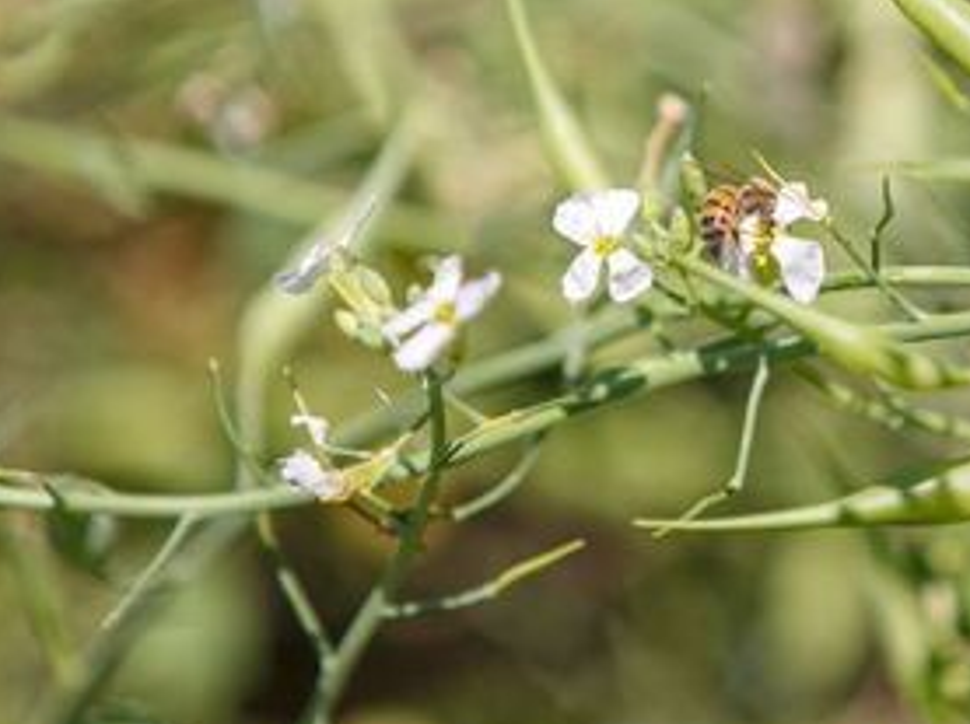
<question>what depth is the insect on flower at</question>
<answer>47.2 cm</answer>
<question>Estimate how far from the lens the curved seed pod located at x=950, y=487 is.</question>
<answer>46.4 cm</answer>
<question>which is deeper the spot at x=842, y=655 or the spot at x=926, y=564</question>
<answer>the spot at x=842, y=655</answer>
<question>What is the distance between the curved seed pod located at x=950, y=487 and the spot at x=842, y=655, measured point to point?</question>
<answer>28.9 cm</answer>
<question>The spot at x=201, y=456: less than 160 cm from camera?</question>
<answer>yes</answer>
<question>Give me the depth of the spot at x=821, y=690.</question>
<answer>74.9 cm</answer>
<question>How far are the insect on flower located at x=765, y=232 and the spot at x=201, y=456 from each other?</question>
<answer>32.9 cm</answer>
